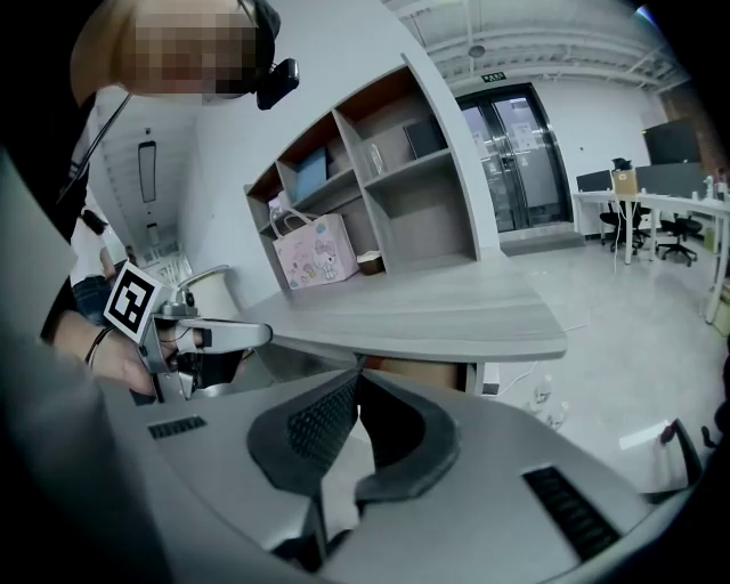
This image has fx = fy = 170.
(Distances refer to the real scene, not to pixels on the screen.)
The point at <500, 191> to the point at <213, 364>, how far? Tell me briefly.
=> 336.9 centimetres or so.
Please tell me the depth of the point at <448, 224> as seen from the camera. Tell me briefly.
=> Roughly 48.9 centimetres.
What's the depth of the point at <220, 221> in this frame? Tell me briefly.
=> 126.3 centimetres from the camera.
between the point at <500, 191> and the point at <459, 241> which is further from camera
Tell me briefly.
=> The point at <500, 191> is the more distant one.
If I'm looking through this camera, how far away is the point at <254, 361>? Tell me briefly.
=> 113.2 centimetres from the camera.
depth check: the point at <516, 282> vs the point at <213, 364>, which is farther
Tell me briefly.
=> The point at <516, 282>.
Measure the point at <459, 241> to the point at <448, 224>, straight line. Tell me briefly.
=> Roughly 6.3 centimetres.
